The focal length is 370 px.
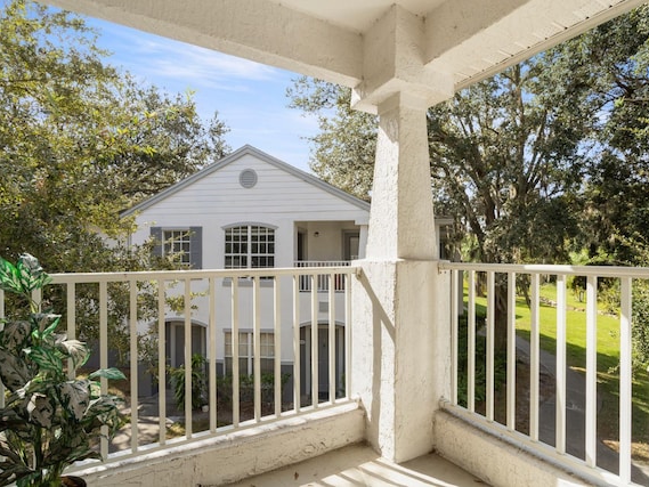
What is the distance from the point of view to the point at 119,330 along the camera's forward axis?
15.7 feet

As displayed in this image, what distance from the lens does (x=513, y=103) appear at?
740 cm

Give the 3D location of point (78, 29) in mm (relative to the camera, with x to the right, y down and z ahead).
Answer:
(-2901, -2532, 4434)

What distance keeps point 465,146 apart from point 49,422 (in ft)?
25.4

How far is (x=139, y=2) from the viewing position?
5.58 feet

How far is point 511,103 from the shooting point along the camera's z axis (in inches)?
292

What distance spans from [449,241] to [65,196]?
8605 mm

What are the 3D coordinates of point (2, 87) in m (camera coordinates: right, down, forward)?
(-3.24, -1.58, 3.81)

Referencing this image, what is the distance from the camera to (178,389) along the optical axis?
6389 millimetres

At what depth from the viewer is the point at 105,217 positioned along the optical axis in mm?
4564

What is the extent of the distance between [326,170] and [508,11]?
8.26 metres

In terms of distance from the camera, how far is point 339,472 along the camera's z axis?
202cm

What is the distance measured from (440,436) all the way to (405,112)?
1.95 metres

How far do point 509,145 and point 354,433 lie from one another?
6.87 m

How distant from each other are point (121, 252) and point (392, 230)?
4218 millimetres

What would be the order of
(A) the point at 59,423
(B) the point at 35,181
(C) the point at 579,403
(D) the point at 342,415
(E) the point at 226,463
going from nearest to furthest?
(A) the point at 59,423, (E) the point at 226,463, (D) the point at 342,415, (B) the point at 35,181, (C) the point at 579,403

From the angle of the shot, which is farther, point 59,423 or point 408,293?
point 408,293

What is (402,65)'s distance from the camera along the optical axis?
204cm

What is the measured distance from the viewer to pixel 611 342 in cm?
852

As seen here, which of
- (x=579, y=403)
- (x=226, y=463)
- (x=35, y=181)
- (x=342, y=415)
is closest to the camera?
(x=226, y=463)

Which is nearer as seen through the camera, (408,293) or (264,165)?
(408,293)

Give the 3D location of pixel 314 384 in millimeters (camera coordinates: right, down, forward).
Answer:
(-62, 893, 2329)

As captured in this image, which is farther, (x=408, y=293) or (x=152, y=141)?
(x=152, y=141)
